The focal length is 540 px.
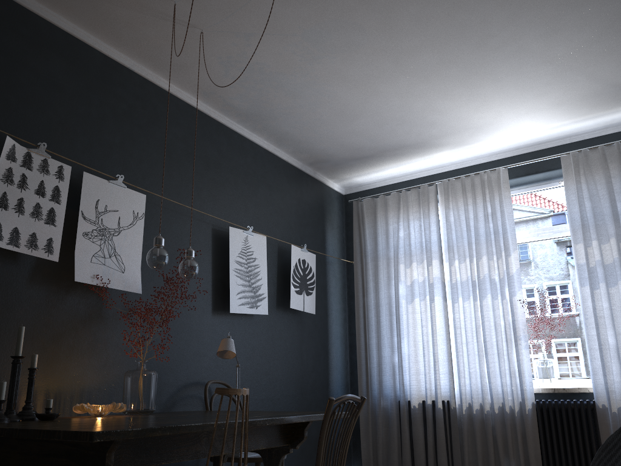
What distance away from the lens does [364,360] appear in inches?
207

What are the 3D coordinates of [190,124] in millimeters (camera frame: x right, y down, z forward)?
(-908, -882, 4057)

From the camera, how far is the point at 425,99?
417 centimetres

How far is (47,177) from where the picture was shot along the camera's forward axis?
2.89m

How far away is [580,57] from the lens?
144 inches

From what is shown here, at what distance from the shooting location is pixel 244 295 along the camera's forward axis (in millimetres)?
4128

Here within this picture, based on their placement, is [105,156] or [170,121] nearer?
[105,156]

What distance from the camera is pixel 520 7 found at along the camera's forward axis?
3.17 meters

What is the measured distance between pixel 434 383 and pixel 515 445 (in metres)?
0.83

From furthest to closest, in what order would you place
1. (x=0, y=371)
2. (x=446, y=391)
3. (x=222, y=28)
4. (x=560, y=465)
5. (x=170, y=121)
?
(x=446, y=391) > (x=560, y=465) > (x=170, y=121) > (x=222, y=28) > (x=0, y=371)

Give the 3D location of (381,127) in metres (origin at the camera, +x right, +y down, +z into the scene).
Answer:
(0.60, -0.98, 4.59)

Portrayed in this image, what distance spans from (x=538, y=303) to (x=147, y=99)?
3727mm

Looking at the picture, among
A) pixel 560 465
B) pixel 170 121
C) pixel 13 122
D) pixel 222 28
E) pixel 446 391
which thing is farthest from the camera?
pixel 446 391

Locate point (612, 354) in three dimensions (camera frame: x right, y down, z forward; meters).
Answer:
(2.32, 0.87, 4.13)

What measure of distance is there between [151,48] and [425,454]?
156 inches

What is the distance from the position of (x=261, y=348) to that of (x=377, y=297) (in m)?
1.47

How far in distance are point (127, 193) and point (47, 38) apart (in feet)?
3.26

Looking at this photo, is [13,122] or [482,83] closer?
[13,122]

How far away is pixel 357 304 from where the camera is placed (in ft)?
17.8

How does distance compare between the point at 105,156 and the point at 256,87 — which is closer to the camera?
the point at 105,156

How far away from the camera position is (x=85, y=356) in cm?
302

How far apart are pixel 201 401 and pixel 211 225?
129 cm

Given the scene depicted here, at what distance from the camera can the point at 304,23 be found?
3285mm
